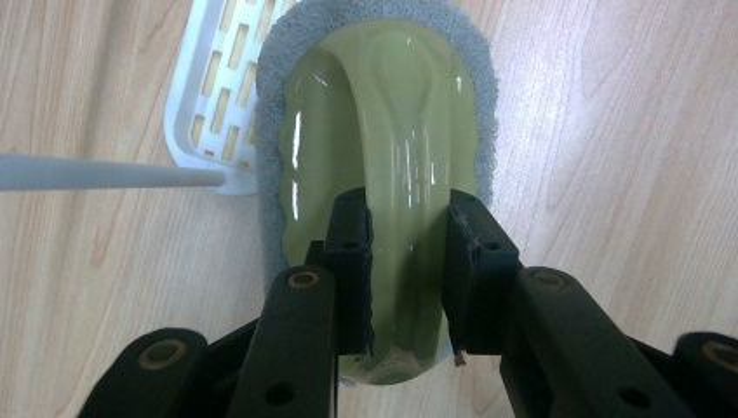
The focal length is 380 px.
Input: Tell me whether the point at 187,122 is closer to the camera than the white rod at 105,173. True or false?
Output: false
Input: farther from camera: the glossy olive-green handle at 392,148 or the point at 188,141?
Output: That's the point at 188,141.
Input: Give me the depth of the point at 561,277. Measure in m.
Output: I'd estimate 0.073 m.
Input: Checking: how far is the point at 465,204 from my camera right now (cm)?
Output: Somewhere near 9.6 cm.
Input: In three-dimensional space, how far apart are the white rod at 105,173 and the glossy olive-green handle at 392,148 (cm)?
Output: Looks like 7.4 cm.
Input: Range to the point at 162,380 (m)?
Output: Roughly 0.053 m from the viewpoint.
